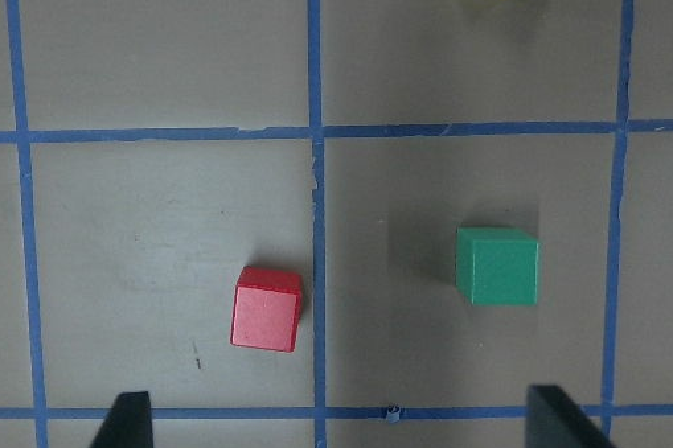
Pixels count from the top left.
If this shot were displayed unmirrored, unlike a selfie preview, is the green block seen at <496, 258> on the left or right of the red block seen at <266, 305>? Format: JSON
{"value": "right"}
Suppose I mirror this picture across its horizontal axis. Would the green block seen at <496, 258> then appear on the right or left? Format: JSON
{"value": "right"}
